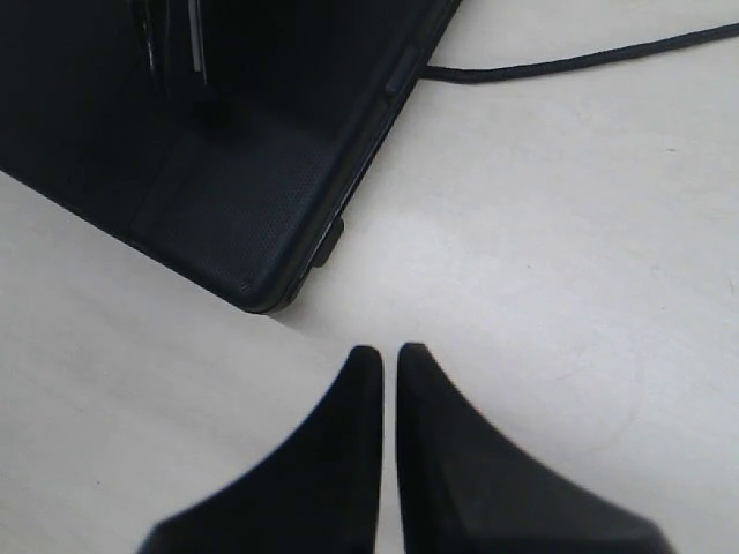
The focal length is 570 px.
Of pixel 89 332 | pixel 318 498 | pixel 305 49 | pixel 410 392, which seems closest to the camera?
pixel 318 498

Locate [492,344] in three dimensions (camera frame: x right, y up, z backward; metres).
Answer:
(0.065, -0.049, -0.299)

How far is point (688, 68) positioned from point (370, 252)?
0.193 meters

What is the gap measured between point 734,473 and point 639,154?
16.6 cm

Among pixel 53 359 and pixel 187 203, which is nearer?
pixel 187 203

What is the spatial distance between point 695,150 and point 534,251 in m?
0.097

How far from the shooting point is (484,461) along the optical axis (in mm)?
72

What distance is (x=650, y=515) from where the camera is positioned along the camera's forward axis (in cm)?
28.4

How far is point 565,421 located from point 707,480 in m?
0.072

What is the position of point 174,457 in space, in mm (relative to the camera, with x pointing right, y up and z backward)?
(-105, -112, -312)

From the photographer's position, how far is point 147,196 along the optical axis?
26.6cm

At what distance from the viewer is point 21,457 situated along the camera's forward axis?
321 mm

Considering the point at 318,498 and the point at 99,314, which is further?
the point at 99,314

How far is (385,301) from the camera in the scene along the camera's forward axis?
0.307m

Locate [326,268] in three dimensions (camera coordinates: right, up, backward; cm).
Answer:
(-2.3, -0.9, -31.2)

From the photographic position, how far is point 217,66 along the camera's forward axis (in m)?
0.268

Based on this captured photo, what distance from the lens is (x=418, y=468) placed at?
80mm

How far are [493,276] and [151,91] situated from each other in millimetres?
193

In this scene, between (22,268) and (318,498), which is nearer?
(318,498)

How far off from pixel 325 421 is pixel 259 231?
184 mm

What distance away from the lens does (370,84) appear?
0.261 meters

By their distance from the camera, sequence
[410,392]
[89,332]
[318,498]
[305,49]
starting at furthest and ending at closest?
[89,332]
[305,49]
[410,392]
[318,498]

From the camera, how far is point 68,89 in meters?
0.275
